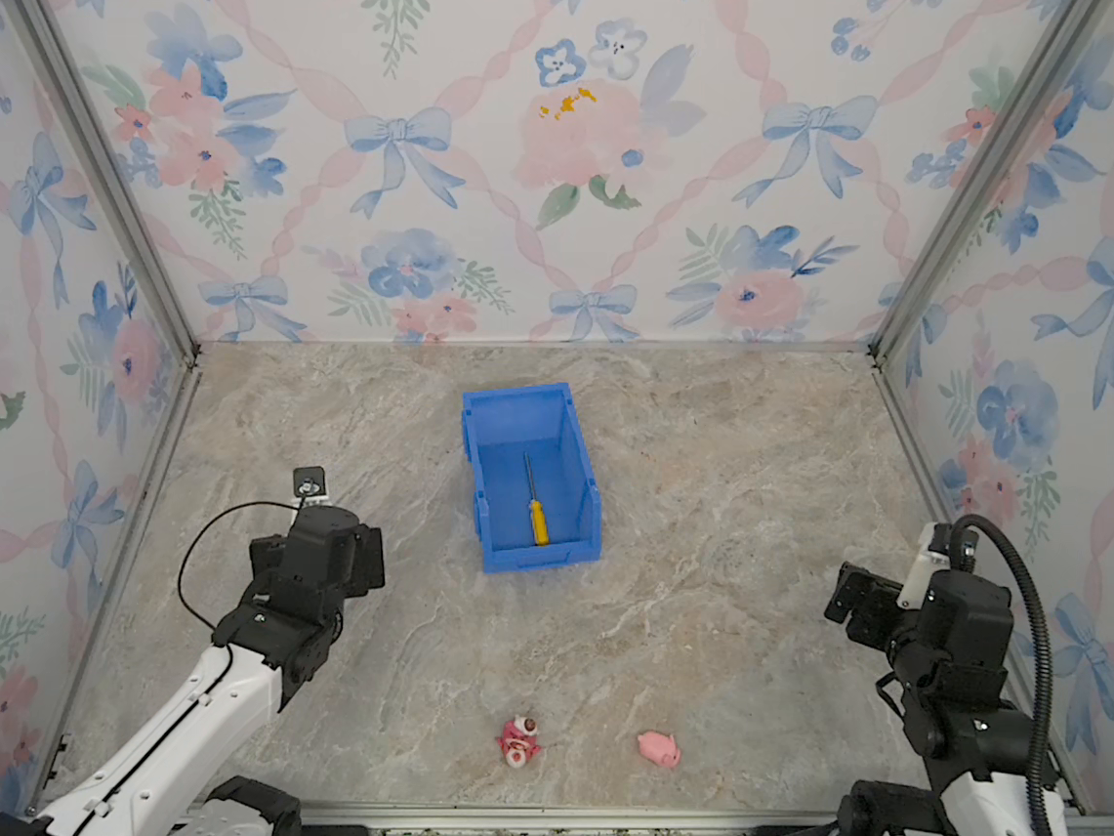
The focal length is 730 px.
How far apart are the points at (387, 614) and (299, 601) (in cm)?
30.3
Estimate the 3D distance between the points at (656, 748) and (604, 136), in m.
0.767
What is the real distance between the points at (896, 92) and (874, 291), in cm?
34.3
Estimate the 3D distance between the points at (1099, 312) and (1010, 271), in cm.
15.7
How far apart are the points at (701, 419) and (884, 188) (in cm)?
41.2
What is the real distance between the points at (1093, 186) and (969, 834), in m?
0.726
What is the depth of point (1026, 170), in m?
0.936
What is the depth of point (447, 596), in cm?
95.1
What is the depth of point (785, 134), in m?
0.976
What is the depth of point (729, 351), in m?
1.223
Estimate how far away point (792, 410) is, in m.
1.143
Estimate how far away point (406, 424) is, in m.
1.128
